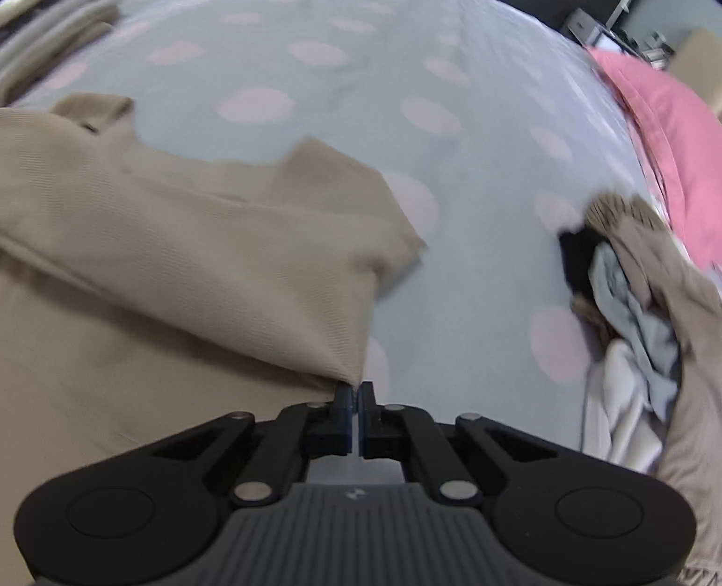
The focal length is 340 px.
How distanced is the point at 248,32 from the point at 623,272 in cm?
46.8

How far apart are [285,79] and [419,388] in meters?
0.293

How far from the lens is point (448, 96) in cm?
31.9

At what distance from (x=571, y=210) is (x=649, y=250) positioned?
0.285ft

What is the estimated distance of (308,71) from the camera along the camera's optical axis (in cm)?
29.5

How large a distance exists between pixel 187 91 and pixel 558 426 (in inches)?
16.13

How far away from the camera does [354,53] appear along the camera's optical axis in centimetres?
32.4

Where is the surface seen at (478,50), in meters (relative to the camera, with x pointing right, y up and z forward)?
(0.170, 0.352, 0.397)

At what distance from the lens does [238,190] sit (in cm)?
18.9

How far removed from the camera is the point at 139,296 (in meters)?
0.127

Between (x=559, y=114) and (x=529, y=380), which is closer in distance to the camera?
(x=529, y=380)

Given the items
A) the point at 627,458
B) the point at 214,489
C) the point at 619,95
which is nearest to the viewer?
the point at 214,489

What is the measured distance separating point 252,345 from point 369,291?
0.208 feet

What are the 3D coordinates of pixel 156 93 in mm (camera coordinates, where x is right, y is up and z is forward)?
(-194, 193, 253)

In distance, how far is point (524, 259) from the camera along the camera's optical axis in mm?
247

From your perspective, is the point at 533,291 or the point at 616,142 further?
the point at 616,142

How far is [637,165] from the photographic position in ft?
1.244

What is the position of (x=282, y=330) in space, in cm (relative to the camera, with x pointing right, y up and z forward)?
(-3.2, -1.5, 14.0)

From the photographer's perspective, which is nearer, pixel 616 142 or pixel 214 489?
pixel 214 489

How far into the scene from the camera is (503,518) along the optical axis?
46mm

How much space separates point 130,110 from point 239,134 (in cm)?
12.1

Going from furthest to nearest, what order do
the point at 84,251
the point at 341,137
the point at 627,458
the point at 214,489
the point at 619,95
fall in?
the point at 619,95, the point at 341,137, the point at 627,458, the point at 84,251, the point at 214,489

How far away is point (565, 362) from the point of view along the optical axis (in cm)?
21.8
